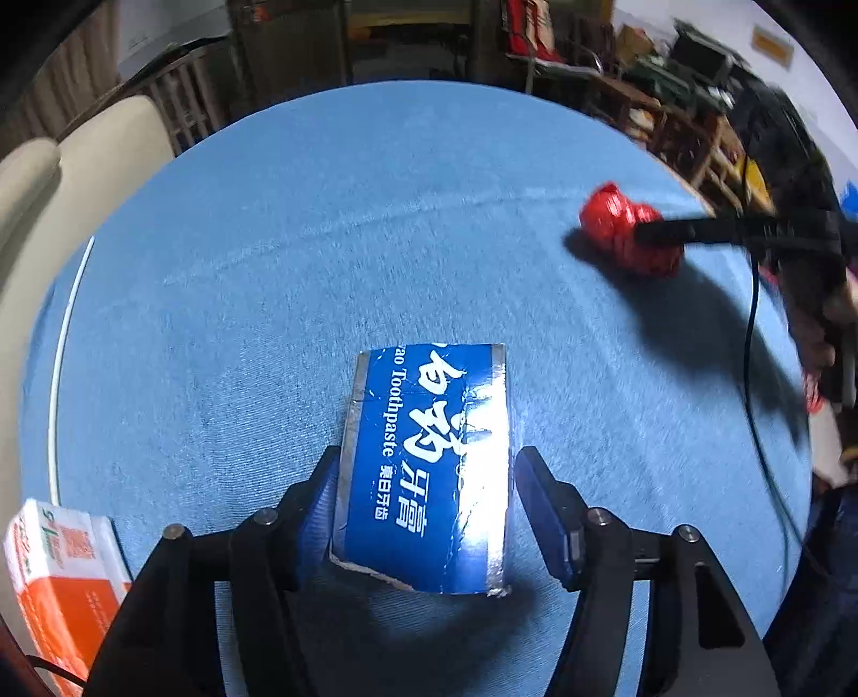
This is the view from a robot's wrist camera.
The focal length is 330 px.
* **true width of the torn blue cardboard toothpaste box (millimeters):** 54
